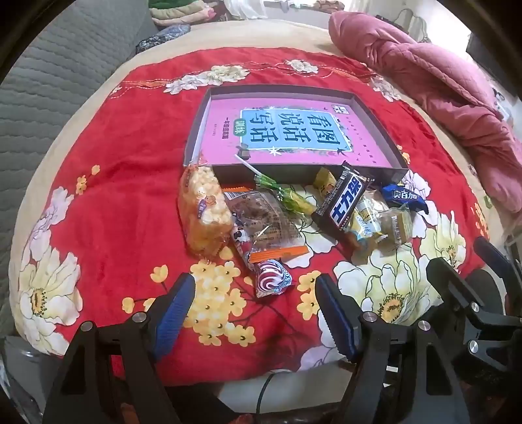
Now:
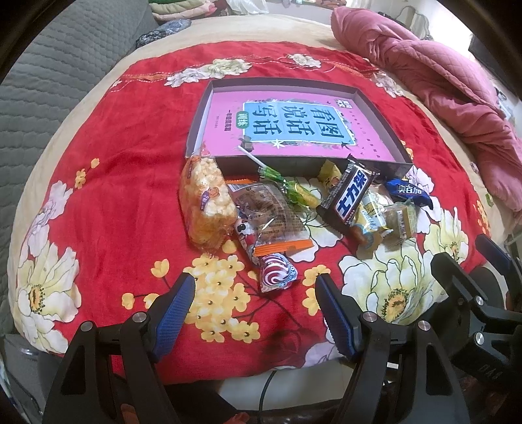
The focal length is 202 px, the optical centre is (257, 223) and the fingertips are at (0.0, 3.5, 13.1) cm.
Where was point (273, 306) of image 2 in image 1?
[268, 311]
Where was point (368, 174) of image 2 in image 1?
[363, 181]
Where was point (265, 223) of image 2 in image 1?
[260, 230]
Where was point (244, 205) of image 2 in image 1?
[240, 213]
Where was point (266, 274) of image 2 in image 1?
[261, 280]
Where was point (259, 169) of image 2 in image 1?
[255, 177]
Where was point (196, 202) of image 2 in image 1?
[194, 210]
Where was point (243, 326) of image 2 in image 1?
[239, 330]
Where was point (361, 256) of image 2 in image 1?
[356, 261]
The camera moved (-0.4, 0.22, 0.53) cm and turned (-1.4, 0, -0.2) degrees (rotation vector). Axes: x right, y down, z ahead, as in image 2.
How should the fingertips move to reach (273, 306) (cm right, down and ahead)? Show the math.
In image 1: (268, 311)
Lens distortion: small
Corrected for the turn = (268, 311) rotated by (1.4, 0, 0.2) degrees = (268, 305)
Disparity in x = 268 - 273 = -5 px, too small to triangulate
Depth: about 15.5 cm
Right of the camera: about 1.3 cm
Down from the camera: about 6.8 cm
Offset = (right, down, depth) - fingertips = (1.3, 6.8, 15.5) - (0.0, 3.5, 13.1) = (1.3, 3.3, 2.4) cm
Would the fingertips close on that exact spot? no
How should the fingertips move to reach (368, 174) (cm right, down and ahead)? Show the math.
In image 1: (363, 181)
Lens distortion: too large to triangulate
Depth: about 18.5 cm
Right of the camera: about 11.7 cm
Down from the camera: about -5.1 cm
Offset = (right, down, depth) - fingertips = (11.7, -5.1, 18.5) - (0.0, 3.5, 13.1) = (11.7, -8.6, 5.4) cm
Would the fingertips close on that exact spot? no
